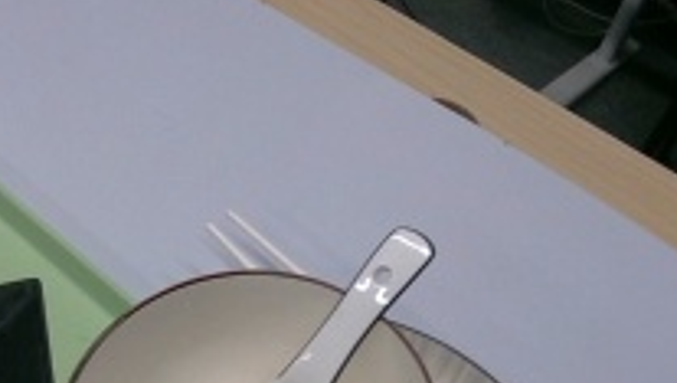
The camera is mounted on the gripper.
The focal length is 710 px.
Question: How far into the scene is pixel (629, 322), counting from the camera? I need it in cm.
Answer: 34.7

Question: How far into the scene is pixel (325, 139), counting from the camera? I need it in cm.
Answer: 41.1

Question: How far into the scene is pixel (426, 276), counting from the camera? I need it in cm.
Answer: 34.8

